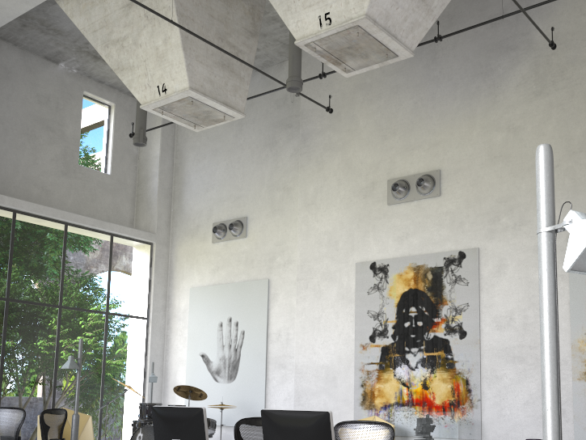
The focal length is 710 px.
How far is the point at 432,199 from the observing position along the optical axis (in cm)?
1206

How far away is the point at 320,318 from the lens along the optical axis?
511 inches

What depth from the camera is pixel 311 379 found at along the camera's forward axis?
12813 millimetres

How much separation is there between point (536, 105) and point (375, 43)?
334 centimetres

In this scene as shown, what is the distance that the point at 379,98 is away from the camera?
13235 millimetres

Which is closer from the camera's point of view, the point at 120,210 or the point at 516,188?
the point at 516,188

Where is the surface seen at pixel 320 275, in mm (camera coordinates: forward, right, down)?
(13207, 513, 1037)

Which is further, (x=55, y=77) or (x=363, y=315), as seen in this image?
(x=55, y=77)

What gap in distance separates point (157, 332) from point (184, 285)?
4.01 feet

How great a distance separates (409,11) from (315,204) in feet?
16.5

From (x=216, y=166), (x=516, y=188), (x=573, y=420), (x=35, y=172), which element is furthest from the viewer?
(x=216, y=166)

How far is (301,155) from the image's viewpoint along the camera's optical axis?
14.1 meters

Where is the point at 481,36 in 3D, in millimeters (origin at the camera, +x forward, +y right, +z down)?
(12168, 3132, -3016)

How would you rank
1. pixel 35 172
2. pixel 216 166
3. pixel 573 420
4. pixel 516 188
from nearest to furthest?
pixel 573 420 < pixel 516 188 < pixel 35 172 < pixel 216 166

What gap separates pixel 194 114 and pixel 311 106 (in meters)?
3.47

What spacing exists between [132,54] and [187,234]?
19.4 feet

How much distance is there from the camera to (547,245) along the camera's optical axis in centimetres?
217

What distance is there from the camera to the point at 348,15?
9.01m

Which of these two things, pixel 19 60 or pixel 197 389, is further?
pixel 19 60

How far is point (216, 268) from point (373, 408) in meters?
5.32

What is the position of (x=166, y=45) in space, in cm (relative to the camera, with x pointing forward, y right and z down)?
(1082, -185, -254)

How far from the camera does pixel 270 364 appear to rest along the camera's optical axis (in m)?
14.1

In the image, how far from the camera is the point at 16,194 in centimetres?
1479
